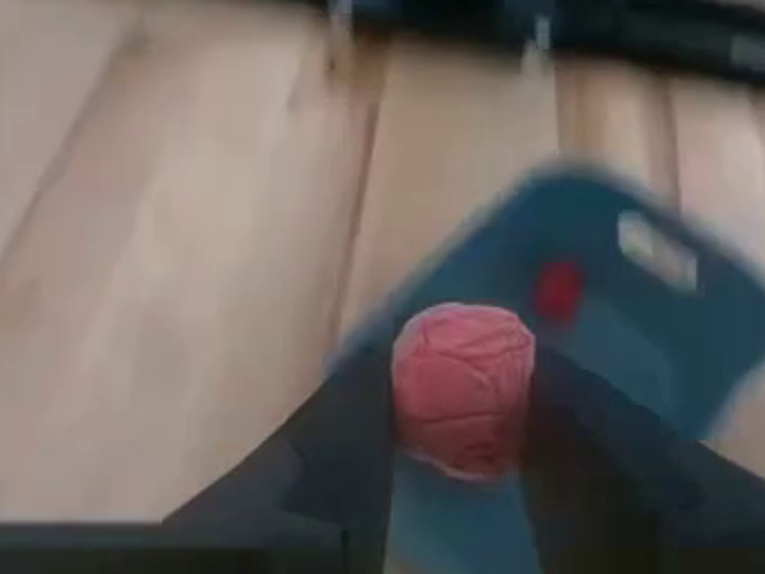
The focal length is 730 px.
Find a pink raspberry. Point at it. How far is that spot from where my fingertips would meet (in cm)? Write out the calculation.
Where the fingertips would meet: at (458, 364), depth ~ 10.9 cm
Pink raspberry: at (461, 383), depth ~ 9.0 cm
Ahead = object depth - fingertip depth = 9.0 - 10.9 = -1.9 cm
Right of the fingertips ~ -0.1 cm
Down from the fingertips ~ -0.1 cm
Straight-line distance = sqrt(ahead**2 + right**2 + down**2) = sqrt((-1.9)**2 + (-0.1)**2 + (-0.1)**2) = 1.9 cm
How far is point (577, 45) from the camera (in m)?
0.409
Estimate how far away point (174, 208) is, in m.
0.309
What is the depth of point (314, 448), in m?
0.071
